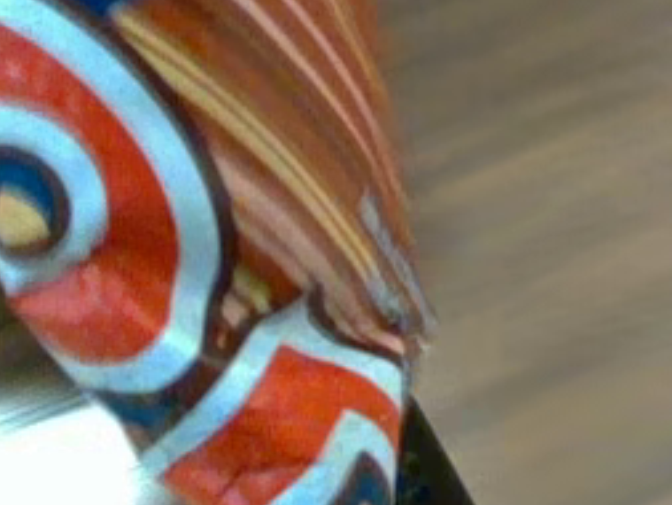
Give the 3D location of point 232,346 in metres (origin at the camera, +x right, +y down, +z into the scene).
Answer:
(-0.007, 0.007, 0.063)

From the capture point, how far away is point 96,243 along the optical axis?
61 mm

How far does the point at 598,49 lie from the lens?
0.10 meters

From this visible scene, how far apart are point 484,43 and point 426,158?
0.01m

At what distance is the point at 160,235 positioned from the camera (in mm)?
61

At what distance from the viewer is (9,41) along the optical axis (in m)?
0.06

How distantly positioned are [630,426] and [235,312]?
9.0 cm

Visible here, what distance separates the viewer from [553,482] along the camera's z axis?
0.432ft

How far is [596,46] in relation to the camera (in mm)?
104

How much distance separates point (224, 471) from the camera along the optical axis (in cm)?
6.3

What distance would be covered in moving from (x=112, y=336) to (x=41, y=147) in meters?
0.01

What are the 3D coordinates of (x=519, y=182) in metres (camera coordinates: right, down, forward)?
(0.023, -0.009, 0.108)

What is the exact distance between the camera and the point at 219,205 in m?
0.06

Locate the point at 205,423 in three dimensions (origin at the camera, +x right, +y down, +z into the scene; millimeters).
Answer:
(-9, 12, 63)

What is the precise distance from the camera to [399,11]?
3.68 inches
